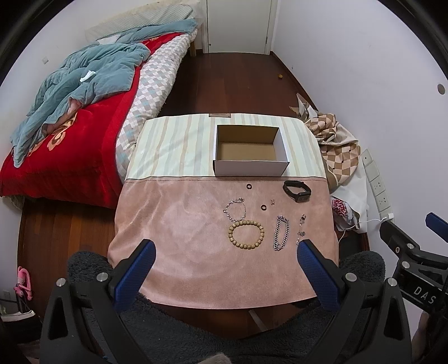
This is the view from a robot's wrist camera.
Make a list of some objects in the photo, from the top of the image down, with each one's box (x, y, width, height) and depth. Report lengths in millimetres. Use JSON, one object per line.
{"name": "brown checkered cloth", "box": [291, 94, 70, 97], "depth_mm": 757}
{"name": "white cardboard box", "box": [213, 125, 76, 52], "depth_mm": 472}

